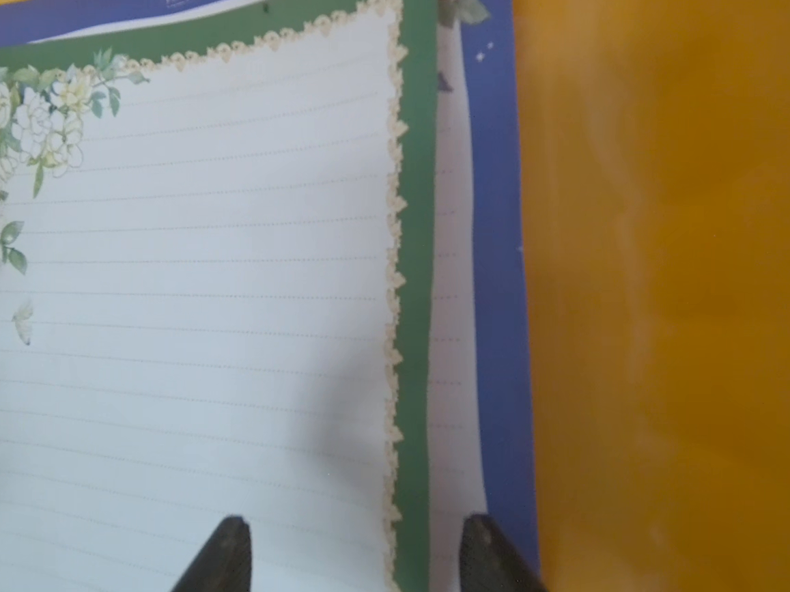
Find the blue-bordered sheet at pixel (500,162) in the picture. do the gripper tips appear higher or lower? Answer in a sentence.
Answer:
The gripper tips are lower in the picture.
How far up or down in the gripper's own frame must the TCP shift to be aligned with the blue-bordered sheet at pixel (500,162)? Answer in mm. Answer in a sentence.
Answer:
For the arm to point straight at the blue-bordered sheet at pixel (500,162), its up/down shift in the tool frame is 65 mm up.
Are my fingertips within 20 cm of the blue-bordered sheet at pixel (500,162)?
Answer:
Yes.
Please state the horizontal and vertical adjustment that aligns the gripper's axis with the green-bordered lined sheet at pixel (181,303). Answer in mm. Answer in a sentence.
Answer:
The in-plane displacement from the gripper axis to the green-bordered lined sheet at pixel (181,303) amounts to 46 mm to the left and 26 mm up.
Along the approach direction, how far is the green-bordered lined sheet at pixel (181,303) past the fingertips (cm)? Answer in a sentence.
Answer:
The forward distance from the fingertips along the approach axis to the green-bordered lined sheet at pixel (181,303) is 4.9 cm.
